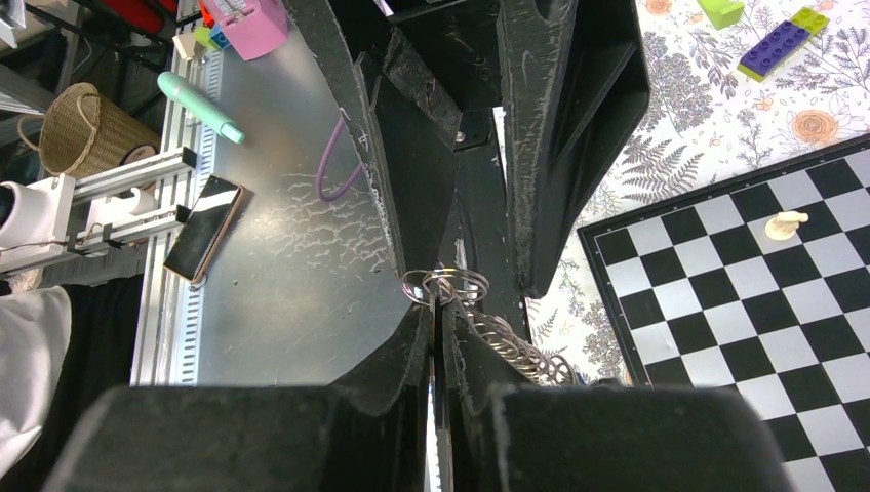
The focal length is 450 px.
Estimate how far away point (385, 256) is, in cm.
58.1
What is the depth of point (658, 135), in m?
0.519
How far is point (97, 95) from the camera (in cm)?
169.2
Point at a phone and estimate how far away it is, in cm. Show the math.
Location: (219, 200)
Edge pixels: (180, 275), (228, 181)
Size in the image = sqrt((228 - 180)**2 + (275 - 181)**2) = 106 px
Real size ~ 16.1 cm
Depth = focal length * real size / size in the image = 450 * 16.1 / 106 = 68.3 cm
